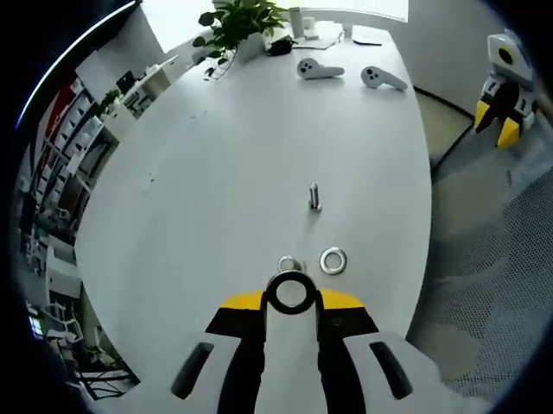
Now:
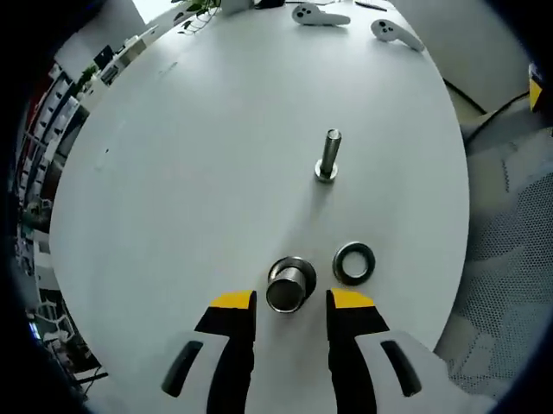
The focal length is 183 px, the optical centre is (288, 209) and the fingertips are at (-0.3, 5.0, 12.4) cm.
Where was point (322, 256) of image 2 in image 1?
[311, 261]
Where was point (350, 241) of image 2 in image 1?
[331, 248]
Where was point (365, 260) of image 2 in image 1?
[340, 260]
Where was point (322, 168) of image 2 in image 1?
[312, 203]
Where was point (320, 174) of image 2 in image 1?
[311, 207]
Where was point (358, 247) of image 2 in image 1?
[336, 252]
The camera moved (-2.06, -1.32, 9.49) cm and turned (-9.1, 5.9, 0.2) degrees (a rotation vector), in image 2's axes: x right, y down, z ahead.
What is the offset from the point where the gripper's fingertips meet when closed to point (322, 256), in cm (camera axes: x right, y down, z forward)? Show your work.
Same point in image 1: (311, 261)
Lens distortion: small
Without the rotation = (311, 261) rotated by (9.1, -5.9, -0.2) degrees = (292, 230)
Disparity in x = 292 - 322 = -30 px
Pixels from centre = 292 - 288 = 4 px
Depth = (focal length × move right - pixels from centre × move ahead) / disparity = (183 × (-2.06) - 4 × 9.49) / (-30) = (-376.98 - 37.96) / (-30) = -414.94 / (-30) = 13.8 cm
Right of the camera ≈ 2.7 cm
Down from the camera ≈ 3.7 cm
From the fingertips = (right, down, depth) - fingertips = (2.7, 3.7, 13.8) - (-0.3, 5.0, 12.4) = (3.0, -1.3, 1.4) cm
Between the fingers? maybe
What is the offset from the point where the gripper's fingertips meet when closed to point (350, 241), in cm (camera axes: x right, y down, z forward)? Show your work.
Same point in image 1: (331, 248)
Lens distortion: small
Without the rotation = (331, 248) rotated by (9.1, -5.9, -0.2) degrees = (311, 218)
Disparity in x = 311 - 350 = -39 px
Pixels from centre = 311 - 288 = 23 px
Depth = (focal length × move right - pixels from centre × move ahead) / disparity = (183 × (-2.06) - 23 × 9.49) / (-39) = (-376.98 - 218.27) / (-39) = -595.25 / (-39) = 15.3 cm
Right of the camera ≈ 5.5 cm
Down from the camera ≈ 2.8 cm
From the fingertips = (right, down, depth) - fingertips = (5.5, 2.8, 15.3) - (-0.3, 5.0, 12.4) = (5.8, -2.2, 2.9) cm
Between the fingers? no
